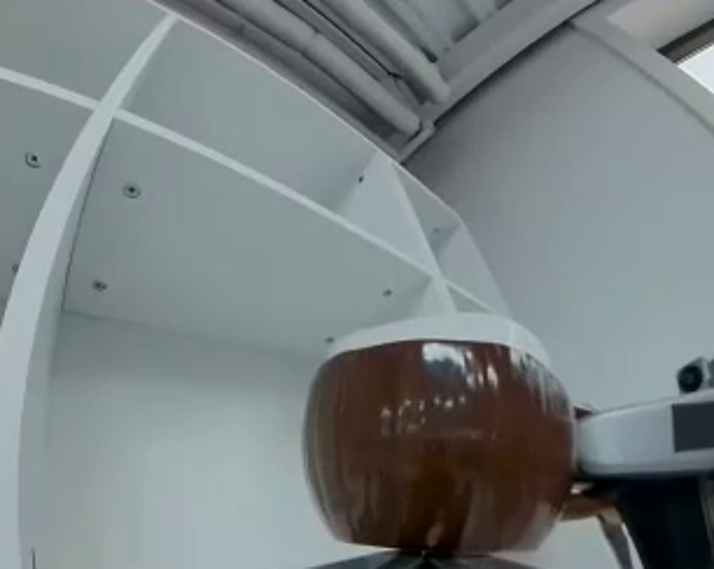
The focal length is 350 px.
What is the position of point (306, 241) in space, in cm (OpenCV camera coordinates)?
(-5.2, -4.5, 37.9)

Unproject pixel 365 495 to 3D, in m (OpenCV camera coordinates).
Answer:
(0.001, 0.062, 0.093)

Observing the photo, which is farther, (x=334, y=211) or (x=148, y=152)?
(x=334, y=211)

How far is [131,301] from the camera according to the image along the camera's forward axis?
0.376 metres

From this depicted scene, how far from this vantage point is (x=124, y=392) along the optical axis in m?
0.345

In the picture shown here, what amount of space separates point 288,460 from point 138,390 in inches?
7.94

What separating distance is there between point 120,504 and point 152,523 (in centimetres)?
3.7

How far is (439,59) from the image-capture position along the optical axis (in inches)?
59.18

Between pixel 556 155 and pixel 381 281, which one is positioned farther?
pixel 556 155

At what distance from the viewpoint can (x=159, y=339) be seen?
41.2 centimetres

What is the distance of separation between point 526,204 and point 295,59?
868 millimetres

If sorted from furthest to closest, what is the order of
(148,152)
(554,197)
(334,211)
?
(554,197), (334,211), (148,152)

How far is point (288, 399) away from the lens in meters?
0.486

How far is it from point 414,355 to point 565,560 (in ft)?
2.223

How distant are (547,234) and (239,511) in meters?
1.053

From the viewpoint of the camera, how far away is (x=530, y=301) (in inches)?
37.48

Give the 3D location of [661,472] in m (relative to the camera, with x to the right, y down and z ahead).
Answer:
(0.115, 0.066, 0.089)

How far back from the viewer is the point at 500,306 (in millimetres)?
713

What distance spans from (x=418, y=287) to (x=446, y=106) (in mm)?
1268

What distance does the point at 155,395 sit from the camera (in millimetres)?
367

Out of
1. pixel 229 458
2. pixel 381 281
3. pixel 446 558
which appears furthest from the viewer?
pixel 381 281

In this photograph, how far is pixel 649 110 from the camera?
88.5 cm

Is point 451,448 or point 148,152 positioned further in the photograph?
point 148,152
